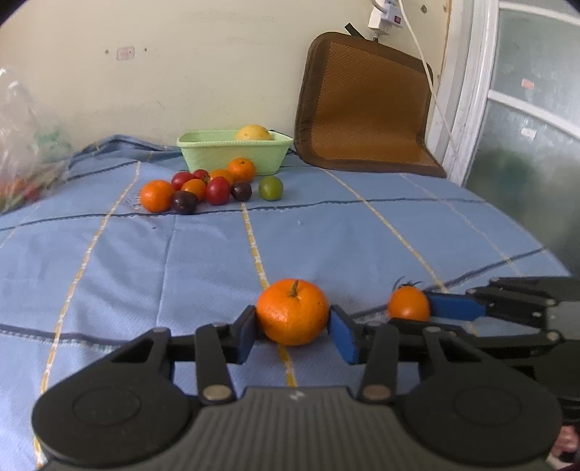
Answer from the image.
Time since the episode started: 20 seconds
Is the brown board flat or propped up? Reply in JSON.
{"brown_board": "propped up"}
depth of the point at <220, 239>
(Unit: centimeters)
Approximately 22.9cm.
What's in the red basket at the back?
The basket is green, not red, and a yellow-orange round item shows at its top.
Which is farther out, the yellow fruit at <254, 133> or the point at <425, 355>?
The yellow fruit at <254, 133>.
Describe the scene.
A black gripper is at an orange fruit on a table covered with a striped blue cloth. Further back are a cluster of small colourful fruits, a container and a brown board, with a pale wall behind and a window to the right.
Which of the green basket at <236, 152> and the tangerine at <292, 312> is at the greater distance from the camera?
The green basket.
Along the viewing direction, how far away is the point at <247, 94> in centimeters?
Approximately 43.8cm.
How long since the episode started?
20 seconds
